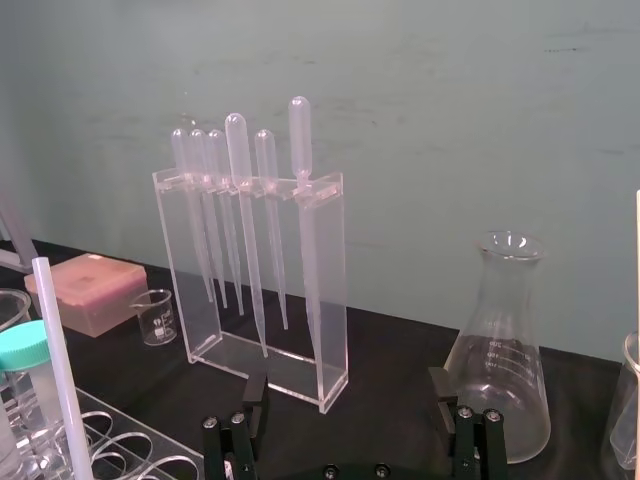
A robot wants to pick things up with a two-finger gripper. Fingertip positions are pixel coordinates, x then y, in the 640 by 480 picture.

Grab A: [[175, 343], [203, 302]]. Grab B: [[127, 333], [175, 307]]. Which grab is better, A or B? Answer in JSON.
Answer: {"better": "B", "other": "misses"}

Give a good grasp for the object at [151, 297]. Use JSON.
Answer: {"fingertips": [[132, 326], [182, 314]]}

